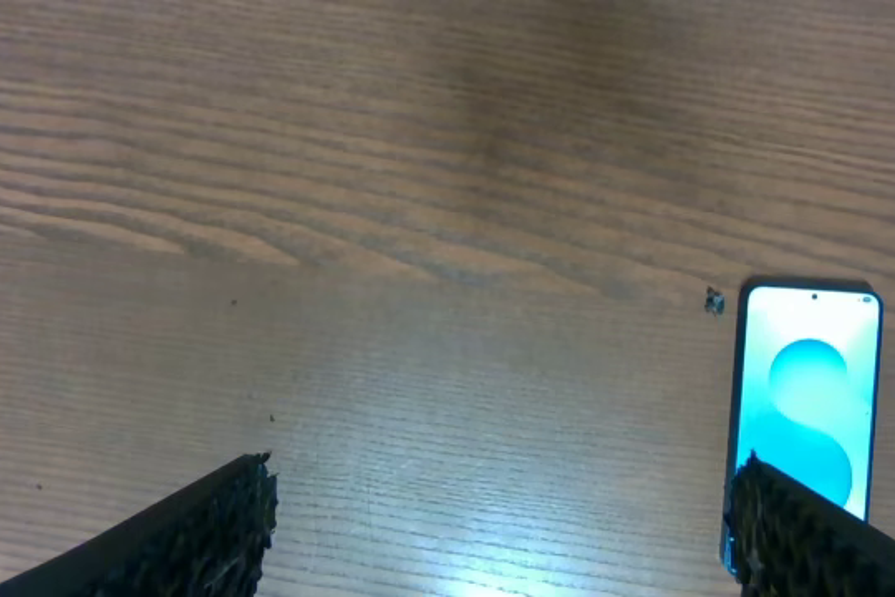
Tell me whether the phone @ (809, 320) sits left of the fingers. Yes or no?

no

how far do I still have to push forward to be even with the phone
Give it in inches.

roughly 7.1 inches

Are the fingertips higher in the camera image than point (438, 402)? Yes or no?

no

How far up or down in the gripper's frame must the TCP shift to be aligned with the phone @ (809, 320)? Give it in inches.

2.5 inches down

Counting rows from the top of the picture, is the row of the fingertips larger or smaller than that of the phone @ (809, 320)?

larger

